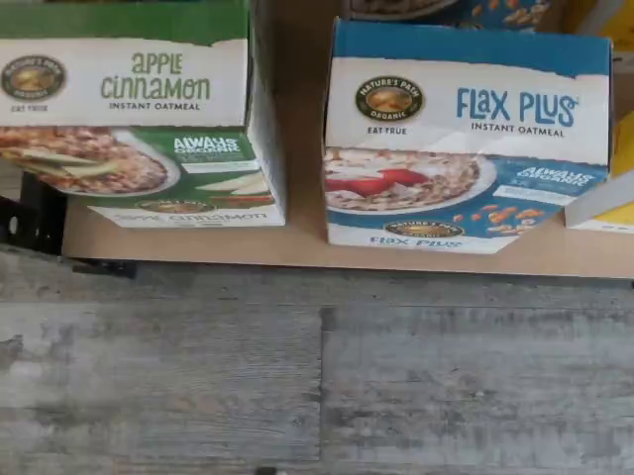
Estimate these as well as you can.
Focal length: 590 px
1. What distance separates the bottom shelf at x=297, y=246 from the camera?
Around 45.8 centimetres.
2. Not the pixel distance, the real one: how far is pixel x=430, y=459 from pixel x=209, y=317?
Around 22.7 centimetres.
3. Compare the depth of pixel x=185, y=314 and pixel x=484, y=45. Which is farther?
Pixel x=185, y=314.
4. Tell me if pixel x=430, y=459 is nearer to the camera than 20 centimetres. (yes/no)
No.
